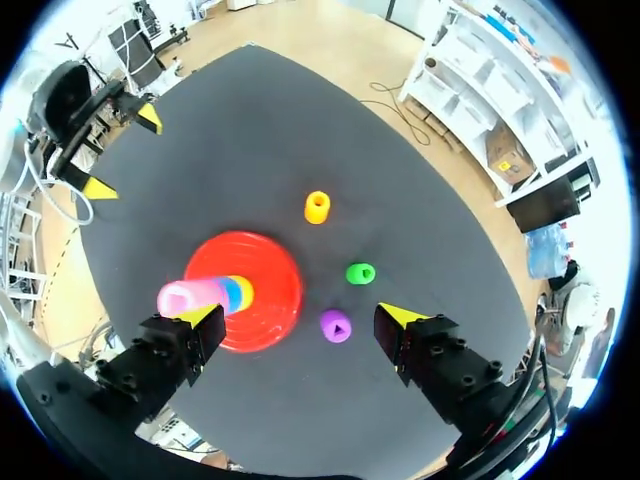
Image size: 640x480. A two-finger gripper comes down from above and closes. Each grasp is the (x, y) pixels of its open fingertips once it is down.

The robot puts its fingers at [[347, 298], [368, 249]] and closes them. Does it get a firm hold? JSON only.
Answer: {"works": true}

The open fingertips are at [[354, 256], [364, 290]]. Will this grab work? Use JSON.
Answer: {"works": true}

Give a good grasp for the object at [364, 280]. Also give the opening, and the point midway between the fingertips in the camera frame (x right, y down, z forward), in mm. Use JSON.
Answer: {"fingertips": [[356, 256], [358, 290]], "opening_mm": 45, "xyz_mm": [66, 52, 268]}

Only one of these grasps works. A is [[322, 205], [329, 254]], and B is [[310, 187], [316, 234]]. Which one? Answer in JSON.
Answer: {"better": "B", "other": "finger_hits_object"}

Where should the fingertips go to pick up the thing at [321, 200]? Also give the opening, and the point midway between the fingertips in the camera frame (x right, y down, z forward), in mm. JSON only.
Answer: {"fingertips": [[299, 207], [334, 213]], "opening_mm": 49, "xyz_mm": [13, -31, 286]}

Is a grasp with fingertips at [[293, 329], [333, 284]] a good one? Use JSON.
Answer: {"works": false, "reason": "misses"}

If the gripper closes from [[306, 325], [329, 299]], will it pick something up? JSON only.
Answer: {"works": false, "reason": "slips"}

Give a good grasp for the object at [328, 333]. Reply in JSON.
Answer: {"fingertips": [[316, 333], [351, 312]]}

